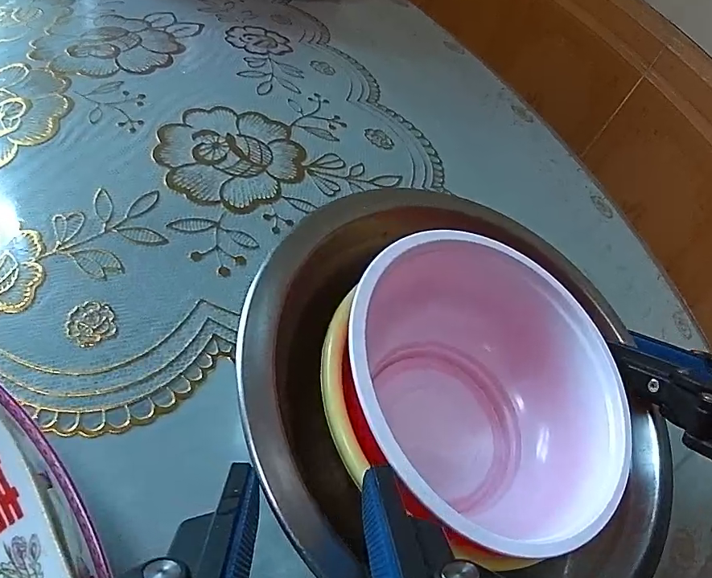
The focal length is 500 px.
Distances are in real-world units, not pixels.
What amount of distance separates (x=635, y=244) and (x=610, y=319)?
24.5cm

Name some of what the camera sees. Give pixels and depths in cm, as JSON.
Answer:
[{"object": "steel basin", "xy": [278, 302], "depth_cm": 14.1}, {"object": "yellow bowl", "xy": [336, 383], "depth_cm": 13.1}, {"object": "purple-rimmed plate", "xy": [69, 495], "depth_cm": 10.9}, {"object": "blue flowered table", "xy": [150, 125], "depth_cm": 25.7}]

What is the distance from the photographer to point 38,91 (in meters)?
0.25

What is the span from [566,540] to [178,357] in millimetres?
152

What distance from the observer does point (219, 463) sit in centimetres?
16.2

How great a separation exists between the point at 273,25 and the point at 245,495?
0.41 metres

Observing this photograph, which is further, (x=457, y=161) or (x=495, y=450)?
(x=457, y=161)

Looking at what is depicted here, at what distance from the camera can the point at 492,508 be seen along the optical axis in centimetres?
15.9

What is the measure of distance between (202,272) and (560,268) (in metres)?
0.16

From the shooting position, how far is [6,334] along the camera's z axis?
0.16 metres

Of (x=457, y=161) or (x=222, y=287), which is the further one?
(x=457, y=161)

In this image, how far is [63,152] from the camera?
22.3 centimetres

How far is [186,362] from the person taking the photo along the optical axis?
0.18m

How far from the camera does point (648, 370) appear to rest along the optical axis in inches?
6.83

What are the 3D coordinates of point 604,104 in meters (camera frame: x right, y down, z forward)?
(0.602, -0.457, 1.028)

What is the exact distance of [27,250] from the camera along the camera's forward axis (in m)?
0.18

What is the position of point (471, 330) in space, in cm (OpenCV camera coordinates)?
(4.5, 1.6, 18.8)

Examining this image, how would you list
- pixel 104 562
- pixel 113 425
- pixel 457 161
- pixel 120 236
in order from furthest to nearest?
1. pixel 457 161
2. pixel 120 236
3. pixel 113 425
4. pixel 104 562
